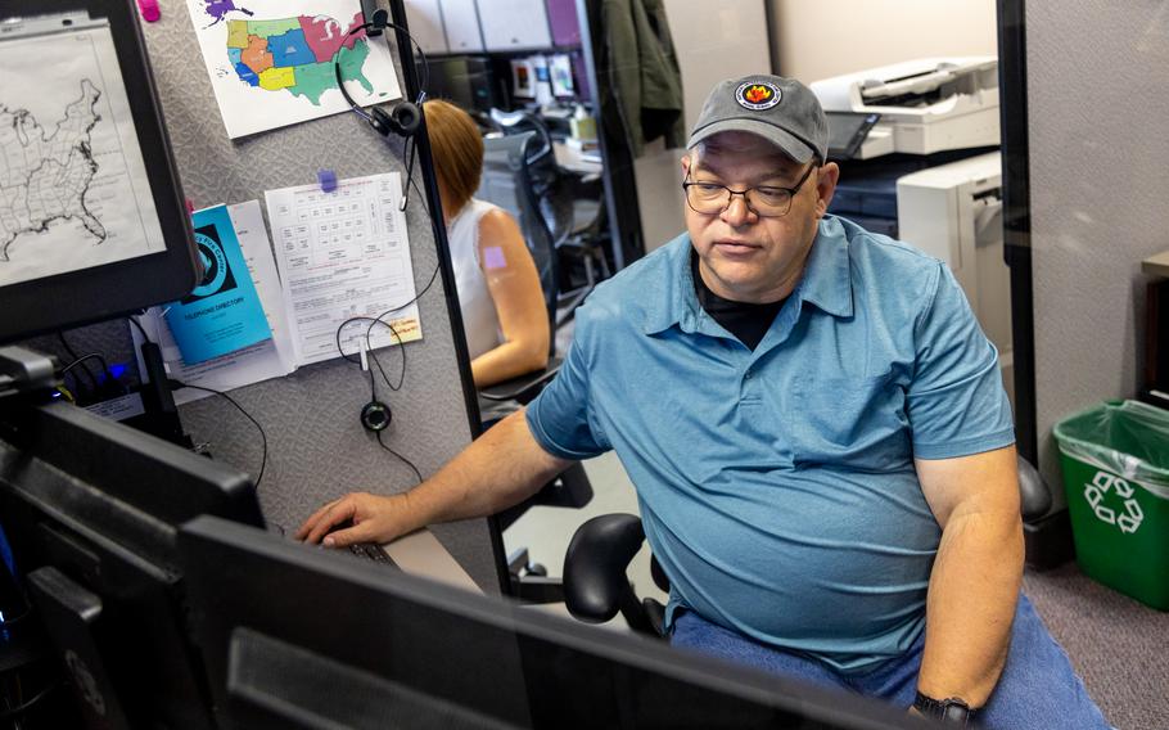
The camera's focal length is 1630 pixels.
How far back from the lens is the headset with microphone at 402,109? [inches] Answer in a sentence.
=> The headset with microphone at 402,109 is at a depth of 92.6in.
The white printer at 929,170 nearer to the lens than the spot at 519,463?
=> no
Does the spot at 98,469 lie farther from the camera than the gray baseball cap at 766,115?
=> no
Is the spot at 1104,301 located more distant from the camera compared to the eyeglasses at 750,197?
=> yes
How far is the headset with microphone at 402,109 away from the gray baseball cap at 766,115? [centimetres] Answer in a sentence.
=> As the crow flies, the headset with microphone at 402,109 to the gray baseball cap at 766,115 is 52.2cm.
